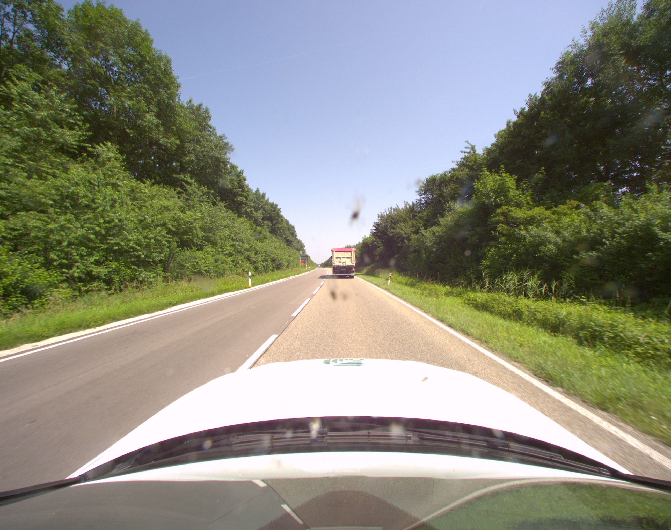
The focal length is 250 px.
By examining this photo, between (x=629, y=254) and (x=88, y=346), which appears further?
(x=629, y=254)

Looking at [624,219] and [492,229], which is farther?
[492,229]

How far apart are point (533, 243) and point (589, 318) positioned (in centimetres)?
583

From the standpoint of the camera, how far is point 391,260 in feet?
117

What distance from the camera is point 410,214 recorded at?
31.6 metres

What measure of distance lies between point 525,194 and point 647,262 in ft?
28.4

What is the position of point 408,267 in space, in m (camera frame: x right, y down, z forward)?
(7.18, 0.42, 26.43)

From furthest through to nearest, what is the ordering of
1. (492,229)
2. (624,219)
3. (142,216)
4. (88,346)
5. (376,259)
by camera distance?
1. (376,259)
2. (492,229)
3. (142,216)
4. (624,219)
5. (88,346)

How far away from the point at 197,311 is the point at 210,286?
22.9 feet

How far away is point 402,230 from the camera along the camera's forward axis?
105ft

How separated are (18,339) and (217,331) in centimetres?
358

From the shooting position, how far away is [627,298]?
6.88 m

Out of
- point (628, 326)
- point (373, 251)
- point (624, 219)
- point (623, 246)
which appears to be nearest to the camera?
point (628, 326)

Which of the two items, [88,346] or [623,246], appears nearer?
[88,346]

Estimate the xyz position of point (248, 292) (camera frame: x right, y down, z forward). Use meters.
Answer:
(-5.19, 1.59, 14.13)

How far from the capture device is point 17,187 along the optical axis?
9.03 metres

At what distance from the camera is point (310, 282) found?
857 inches

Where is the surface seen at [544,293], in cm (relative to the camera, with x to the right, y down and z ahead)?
(773, 111, 950)

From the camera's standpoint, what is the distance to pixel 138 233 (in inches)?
484

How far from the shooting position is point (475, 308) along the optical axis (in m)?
8.91

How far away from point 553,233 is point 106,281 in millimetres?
19112

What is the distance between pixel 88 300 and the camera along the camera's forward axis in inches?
374

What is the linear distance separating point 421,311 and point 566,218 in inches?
304
